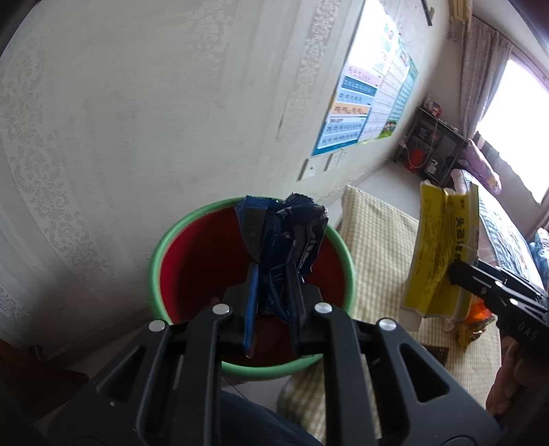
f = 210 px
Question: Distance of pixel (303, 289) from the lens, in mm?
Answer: Maybe 92 mm.

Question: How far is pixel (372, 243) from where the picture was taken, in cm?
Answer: The depth is 34.6 cm.

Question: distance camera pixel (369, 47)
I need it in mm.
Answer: 458 mm, roughly.

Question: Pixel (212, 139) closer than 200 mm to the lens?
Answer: No

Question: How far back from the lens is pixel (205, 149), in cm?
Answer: Looks like 35.2 cm.

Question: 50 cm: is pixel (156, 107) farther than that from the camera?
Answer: No

